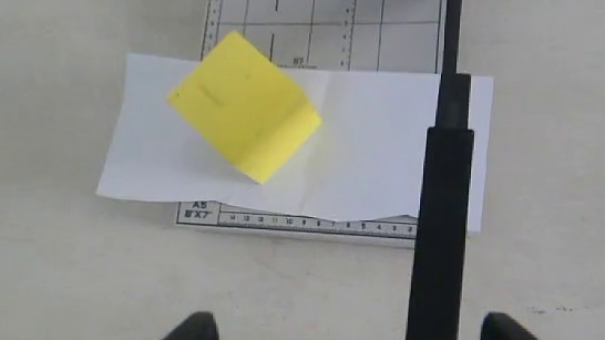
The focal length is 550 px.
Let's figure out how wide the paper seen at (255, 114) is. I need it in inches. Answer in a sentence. For the paper seen at (255, 114), the width is 3.2 in.
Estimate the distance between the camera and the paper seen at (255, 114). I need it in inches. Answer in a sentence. The paper seen at (255, 114) is at a depth of 12.8 in.
